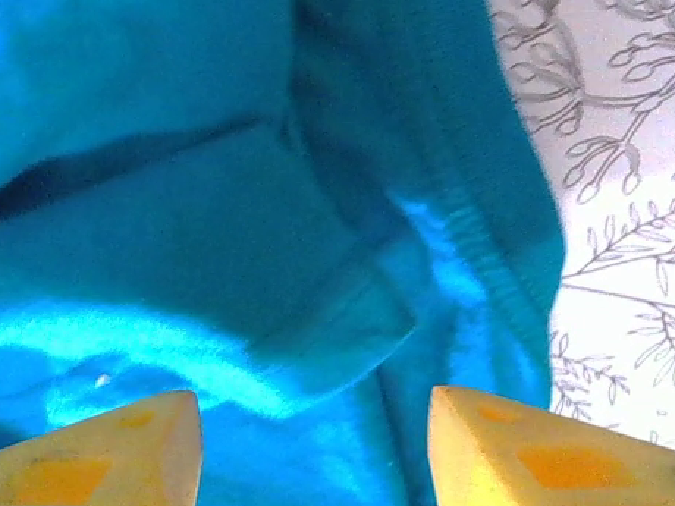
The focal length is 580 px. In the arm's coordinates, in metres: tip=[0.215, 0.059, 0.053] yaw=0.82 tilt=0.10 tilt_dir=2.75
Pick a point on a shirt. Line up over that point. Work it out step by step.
Shirt: at (129, 141)
Spot straight below the gripper: (316, 368)
Error right in the image ~ -0.034 m
Error up in the image ~ 0.041 m
Image right, in the arm's axes = (cos(yaw), sin(yaw)) = (cos(0.82), sin(0.82)) = (0.682, 0.731)
Image up, in the arm's axes = (-sin(yaw), cos(yaw)) = (-0.731, 0.682)
Move = error right * image right + error up * image up = -0.034 * (0.682, 0.731) + 0.041 * (-0.731, 0.682) = (-0.053, 0.003) m
New position = tip + move = (0.215, 0.059) + (-0.053, 0.003) = (0.162, 0.062) m
Distance to move = sqrt((-0.053)**2 + 0.003**2) = 0.053 m
Lined up to begin with (within 0.02 m)? 0.053 >= 0.02, so no
